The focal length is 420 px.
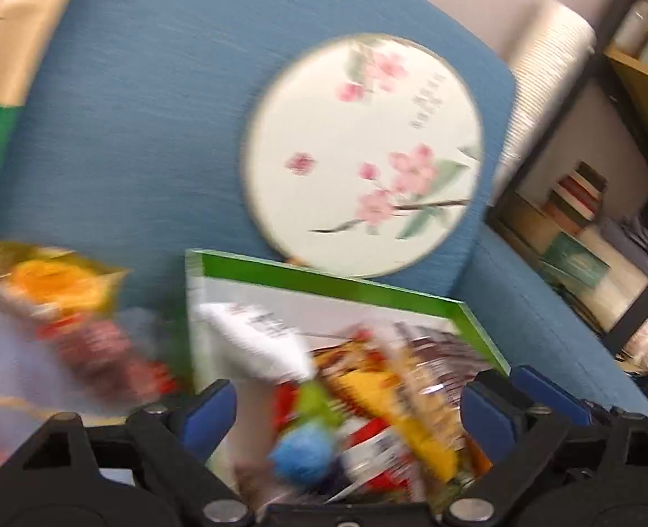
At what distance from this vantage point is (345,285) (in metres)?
0.36

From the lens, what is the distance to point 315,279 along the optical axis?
0.34 m

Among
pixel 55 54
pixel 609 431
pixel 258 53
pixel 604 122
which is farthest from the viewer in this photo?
pixel 604 122

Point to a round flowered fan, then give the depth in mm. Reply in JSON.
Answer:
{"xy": [365, 157], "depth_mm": 320}

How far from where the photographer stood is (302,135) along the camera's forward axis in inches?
11.73

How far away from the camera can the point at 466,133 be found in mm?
335

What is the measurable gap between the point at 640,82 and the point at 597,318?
386 millimetres

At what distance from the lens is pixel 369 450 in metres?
0.20

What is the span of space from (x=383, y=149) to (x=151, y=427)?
282 millimetres

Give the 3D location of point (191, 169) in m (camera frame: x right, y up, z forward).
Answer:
(-0.096, 0.068, 0.286)

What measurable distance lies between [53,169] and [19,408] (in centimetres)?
15.7

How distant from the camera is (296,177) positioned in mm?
312

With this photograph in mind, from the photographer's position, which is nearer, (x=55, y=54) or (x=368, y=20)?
(x=55, y=54)

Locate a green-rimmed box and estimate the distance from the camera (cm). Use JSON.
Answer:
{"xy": [336, 284], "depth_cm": 35.4}

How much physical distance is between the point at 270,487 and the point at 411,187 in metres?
0.26

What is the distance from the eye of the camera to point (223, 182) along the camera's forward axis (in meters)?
0.30

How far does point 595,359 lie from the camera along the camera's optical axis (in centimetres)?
33.5

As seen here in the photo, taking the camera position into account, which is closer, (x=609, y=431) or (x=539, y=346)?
(x=609, y=431)

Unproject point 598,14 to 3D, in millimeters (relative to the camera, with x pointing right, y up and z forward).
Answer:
(404, 388, 448)
